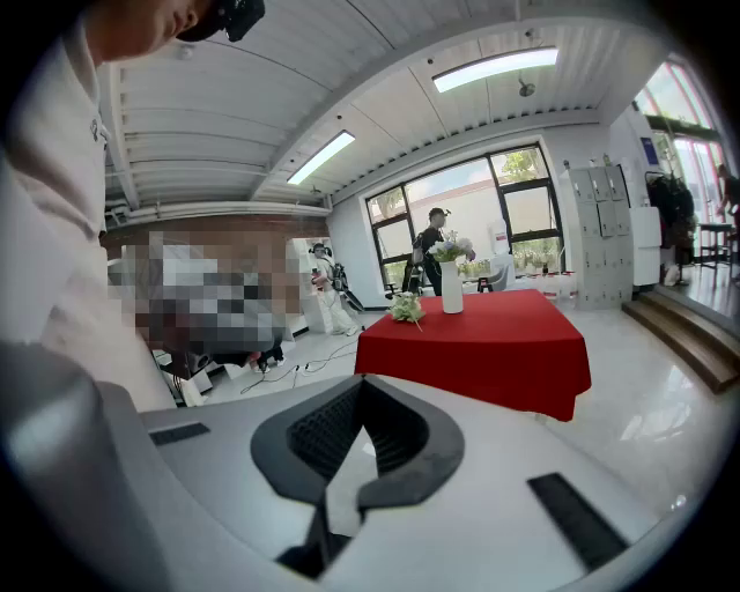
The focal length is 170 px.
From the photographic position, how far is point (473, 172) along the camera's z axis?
2486mm

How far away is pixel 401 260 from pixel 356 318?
1.628 meters

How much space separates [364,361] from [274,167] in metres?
2.681

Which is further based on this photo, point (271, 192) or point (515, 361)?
point (271, 192)

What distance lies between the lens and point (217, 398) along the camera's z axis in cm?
156.1

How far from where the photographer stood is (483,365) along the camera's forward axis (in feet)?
1.490

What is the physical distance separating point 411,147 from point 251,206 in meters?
2.891

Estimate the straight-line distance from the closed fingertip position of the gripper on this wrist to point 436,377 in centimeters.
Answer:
56.2

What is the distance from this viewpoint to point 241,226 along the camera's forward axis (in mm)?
2706

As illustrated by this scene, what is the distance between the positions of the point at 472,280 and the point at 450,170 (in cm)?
211.2

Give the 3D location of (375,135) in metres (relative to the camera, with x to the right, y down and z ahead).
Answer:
(0.130, -2.255, 2.040)

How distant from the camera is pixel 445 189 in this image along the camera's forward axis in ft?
9.400

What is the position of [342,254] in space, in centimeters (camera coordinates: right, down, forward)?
(-58.2, -91.4, 427.7)

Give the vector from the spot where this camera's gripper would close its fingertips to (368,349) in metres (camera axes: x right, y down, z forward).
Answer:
(0.016, 0.198, 0.627)

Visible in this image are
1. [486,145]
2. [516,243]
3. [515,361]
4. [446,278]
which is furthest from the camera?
[516,243]

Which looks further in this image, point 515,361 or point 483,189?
point 483,189

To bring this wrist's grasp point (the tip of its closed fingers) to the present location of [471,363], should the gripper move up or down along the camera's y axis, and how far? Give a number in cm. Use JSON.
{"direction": "down", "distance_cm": 17.2}

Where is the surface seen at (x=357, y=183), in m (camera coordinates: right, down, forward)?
(-0.180, -2.328, 3.411)

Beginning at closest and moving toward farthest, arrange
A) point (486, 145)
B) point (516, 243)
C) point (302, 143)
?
point (302, 143), point (486, 145), point (516, 243)

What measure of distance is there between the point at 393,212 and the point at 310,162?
2.127m

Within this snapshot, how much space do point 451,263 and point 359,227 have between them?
3.427 m

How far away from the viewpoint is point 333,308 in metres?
3.089

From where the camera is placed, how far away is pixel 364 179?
10.826ft

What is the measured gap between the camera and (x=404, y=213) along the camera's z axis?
3423mm

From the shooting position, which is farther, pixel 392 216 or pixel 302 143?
pixel 392 216

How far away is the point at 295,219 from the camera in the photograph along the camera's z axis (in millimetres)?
3639

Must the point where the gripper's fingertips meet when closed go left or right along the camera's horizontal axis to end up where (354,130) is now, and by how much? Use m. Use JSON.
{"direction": "left", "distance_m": 0.151}
